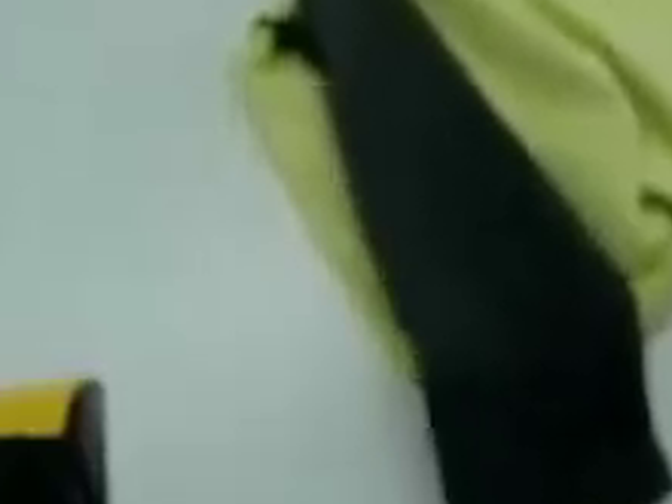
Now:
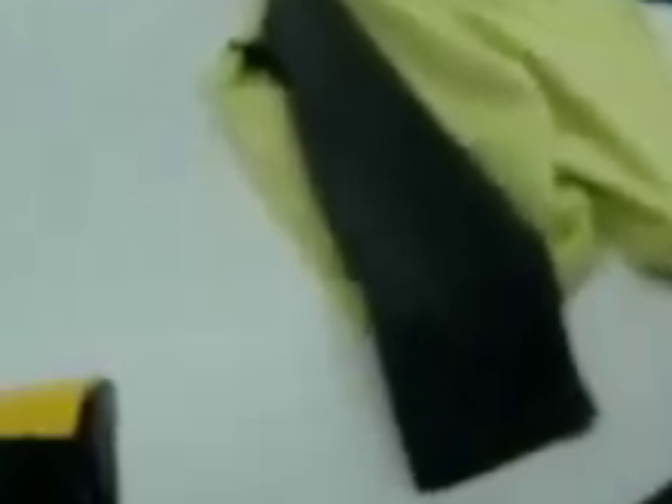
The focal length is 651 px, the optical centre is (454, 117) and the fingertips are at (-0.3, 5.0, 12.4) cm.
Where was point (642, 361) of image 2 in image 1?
out of view
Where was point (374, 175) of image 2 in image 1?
[423, 190]
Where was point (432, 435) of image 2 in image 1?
out of view
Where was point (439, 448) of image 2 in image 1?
out of view
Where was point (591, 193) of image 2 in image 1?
out of view
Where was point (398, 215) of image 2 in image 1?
[455, 241]
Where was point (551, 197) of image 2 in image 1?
[634, 222]
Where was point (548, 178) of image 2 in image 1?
[631, 199]
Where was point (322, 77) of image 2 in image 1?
[365, 65]
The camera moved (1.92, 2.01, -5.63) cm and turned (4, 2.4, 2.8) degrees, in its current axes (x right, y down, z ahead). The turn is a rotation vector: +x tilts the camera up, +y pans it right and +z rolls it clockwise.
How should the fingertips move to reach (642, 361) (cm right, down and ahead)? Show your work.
Match in image 1: out of view, so can't triangulate
Estimated depth ≈ 28.9 cm
Right of the camera ≈ 9.1 cm
Down from the camera ≈ 11.8 cm
From the fingertips = (right, down, depth) − fingertips = (9.1, 11.8, 28.9) − (-0.3, 5.0, 12.4) = (9.4, 6.8, 16.5) cm
Between the fingers? no
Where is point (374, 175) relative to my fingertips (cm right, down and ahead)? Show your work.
Match in image 1: (423, 190)
Lens distortion: small
With the camera's turn undone = (423, 190) rotated by (-4, -2.4, -2.8) degrees = (400, 239)
Parallax in y = 239 − 175 = 64 px
Pixels from centre = 239 − 117 = 122 px
Depth = (focal length × move down − pixels from centre × move ahead) ÷ parallax = (651 × 2.01 − 122 × (-5.63)) ÷ 64 = (1308.51 − (-686.86)) ÷ 64 = 1995.37 ÷ 64 = 31.2 cm
Right of the camera = (x − centre x) × depth ÷ focal length = (374 − 454) × 31.2 ÷ 651 = -3.8 cm
Down from the camera = (y − centre y) × depth ÷ focal length = (175 − 117) × 31.2 ÷ 651 = 2.8 cm
From the fingertips = (right, down, depth) − fingertips = (-3.8, 2.8, 31.2) − (-0.3, 5.0, 12.4) = (-3.5, -2.2, 18.8) cm
Between the fingers? no
